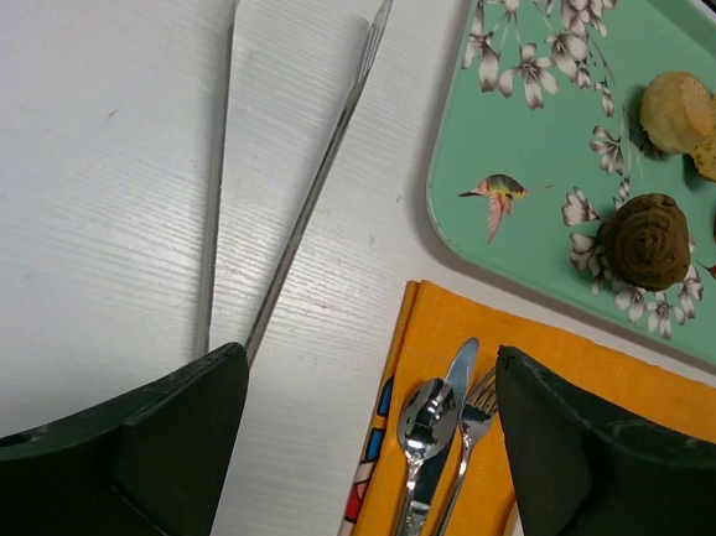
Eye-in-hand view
In which lateral direction, left or right, does the plate at (540, 130) sit relative to the gripper? Tell me briefly. -> Right, as far as I can tell.
Along the tool's pointing axis, how far past the tip is the plate at (540, 130)? Answer in a sentence. -> The plate at (540, 130) is 24.9 cm ahead.
